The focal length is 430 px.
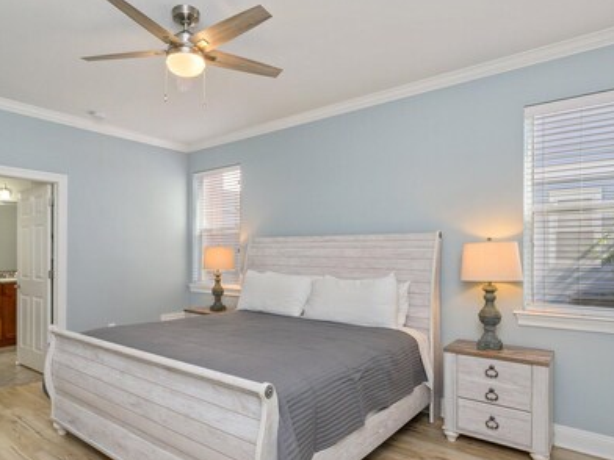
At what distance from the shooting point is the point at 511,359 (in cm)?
291

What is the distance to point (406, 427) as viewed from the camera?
10.9 feet

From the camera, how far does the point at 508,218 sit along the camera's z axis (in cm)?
340

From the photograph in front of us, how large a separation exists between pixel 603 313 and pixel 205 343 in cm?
256

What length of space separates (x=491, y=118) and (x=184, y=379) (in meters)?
2.91

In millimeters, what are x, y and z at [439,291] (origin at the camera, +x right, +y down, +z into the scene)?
(1025, 506, 3628)

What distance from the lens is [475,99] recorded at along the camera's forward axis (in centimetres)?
360

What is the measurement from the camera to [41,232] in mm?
4304

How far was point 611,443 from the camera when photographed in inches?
117

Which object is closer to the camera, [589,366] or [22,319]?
[589,366]

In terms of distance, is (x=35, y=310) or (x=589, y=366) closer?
(x=589, y=366)

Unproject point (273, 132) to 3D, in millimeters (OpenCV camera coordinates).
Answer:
(-399, -1054, 4768)

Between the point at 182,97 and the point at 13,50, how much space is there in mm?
1407

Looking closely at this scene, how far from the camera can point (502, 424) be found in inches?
115

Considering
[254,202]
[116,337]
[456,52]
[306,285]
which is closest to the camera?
[116,337]

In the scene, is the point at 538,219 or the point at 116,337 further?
the point at 538,219

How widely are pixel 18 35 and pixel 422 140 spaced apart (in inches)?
122

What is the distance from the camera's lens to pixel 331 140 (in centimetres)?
434

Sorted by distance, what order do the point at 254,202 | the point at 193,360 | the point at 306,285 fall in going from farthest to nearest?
the point at 254,202 > the point at 306,285 > the point at 193,360

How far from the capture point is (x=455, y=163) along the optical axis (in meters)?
3.66

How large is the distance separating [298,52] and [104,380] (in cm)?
255

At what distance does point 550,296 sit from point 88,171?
4.34 metres

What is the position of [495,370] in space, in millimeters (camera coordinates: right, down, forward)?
(1198, 921, 2976)
